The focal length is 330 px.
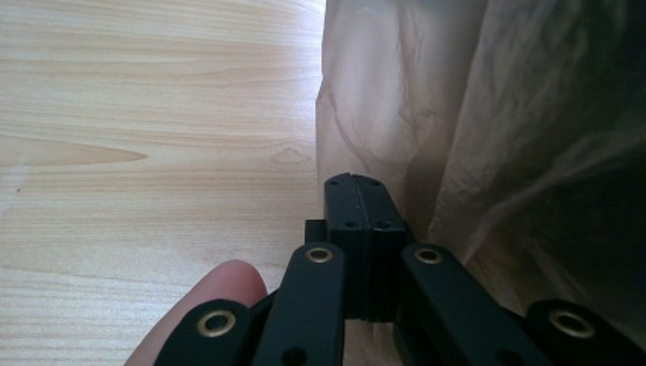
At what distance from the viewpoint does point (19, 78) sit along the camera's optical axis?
0.182 m

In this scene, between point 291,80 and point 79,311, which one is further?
point 291,80

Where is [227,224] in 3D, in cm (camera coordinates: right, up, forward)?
(-4.5, -2.0, 15.5)

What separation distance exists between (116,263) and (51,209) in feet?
0.133

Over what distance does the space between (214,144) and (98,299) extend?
3.53 inches

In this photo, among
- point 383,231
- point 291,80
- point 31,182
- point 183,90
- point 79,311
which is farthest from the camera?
point 291,80

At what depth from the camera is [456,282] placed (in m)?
0.063

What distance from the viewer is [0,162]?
0.500ft

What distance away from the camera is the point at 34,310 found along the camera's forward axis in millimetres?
122

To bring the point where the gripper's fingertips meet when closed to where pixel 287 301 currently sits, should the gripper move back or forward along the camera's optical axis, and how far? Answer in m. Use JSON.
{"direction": "back", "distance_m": 0.054}

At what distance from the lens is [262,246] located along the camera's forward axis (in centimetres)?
15.2

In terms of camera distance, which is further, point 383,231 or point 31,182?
point 31,182

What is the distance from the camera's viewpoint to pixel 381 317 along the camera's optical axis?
8.3 cm

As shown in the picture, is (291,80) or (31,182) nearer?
(31,182)

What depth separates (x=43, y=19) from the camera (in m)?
0.214

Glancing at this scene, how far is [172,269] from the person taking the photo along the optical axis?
139 millimetres

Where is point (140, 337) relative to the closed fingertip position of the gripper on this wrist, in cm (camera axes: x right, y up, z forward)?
(-7.8, -5.0, 0.9)

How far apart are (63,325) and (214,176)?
0.084 m

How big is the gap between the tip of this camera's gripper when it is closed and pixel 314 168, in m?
0.073

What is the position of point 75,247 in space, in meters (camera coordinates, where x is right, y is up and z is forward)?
(-0.103, -0.027, 0.137)

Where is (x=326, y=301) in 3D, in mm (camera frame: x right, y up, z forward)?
(1, -21, 59)

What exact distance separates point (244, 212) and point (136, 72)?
0.120 meters

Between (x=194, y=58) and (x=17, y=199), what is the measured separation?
126 millimetres

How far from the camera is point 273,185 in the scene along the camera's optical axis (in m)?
0.172

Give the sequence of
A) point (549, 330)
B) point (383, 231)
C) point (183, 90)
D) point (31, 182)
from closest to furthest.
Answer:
point (549, 330)
point (383, 231)
point (31, 182)
point (183, 90)

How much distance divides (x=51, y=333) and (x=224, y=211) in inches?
3.02

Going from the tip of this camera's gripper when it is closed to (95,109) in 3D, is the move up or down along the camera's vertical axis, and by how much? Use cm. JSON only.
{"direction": "up", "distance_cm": 4.8}
